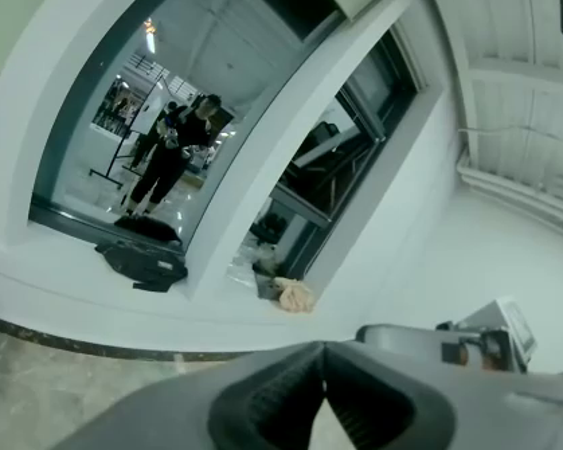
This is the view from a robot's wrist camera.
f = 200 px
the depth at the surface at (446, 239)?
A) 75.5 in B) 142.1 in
A) 75.5 in

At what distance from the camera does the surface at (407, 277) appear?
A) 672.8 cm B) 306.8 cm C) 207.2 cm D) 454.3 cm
C) 207.2 cm

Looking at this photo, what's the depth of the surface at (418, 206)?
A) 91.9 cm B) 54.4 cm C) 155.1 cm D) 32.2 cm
C) 155.1 cm

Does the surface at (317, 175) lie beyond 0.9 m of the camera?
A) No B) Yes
B) Yes

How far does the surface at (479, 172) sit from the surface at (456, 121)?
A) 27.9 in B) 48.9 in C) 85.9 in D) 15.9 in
A) 27.9 in

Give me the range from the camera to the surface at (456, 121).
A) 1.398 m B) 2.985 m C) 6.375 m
A) 1.398 m

